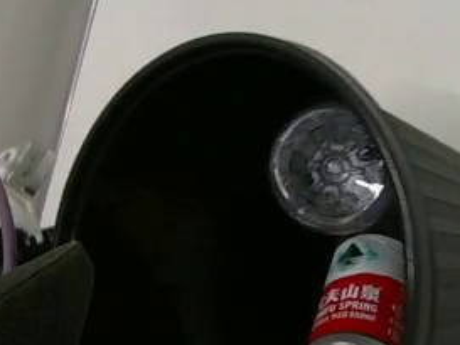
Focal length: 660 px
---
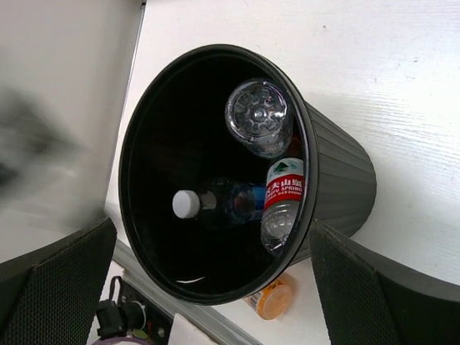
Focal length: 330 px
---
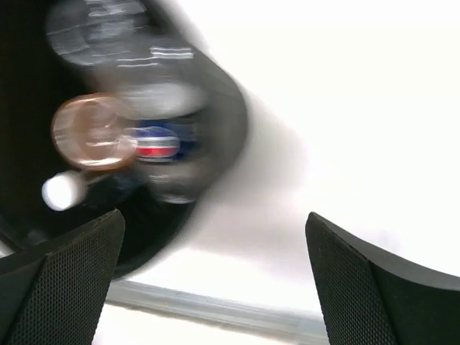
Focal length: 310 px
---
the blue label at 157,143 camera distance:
9.1 inches
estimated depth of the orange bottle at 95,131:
10.5 inches
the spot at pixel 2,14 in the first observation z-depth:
34.4 inches
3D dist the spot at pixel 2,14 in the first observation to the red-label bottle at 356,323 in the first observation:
26.6 inches
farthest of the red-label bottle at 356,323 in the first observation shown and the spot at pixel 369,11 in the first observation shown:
The spot at pixel 369,11 in the first observation shown
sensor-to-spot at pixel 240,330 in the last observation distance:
20.4 inches
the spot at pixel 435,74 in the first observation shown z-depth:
21.0 inches
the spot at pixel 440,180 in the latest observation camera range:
15.7 inches
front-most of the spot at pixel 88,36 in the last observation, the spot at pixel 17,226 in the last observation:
The spot at pixel 88,36 in the last observation
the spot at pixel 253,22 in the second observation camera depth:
24.0 inches
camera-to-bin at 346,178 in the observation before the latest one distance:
12.8 inches
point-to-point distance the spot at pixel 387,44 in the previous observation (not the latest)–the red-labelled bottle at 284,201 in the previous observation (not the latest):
10.9 inches
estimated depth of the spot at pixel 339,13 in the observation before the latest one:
20.0 inches
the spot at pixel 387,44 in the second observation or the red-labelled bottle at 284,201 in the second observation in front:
The red-labelled bottle at 284,201 in the second observation
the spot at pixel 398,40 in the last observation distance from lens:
15.0 inches
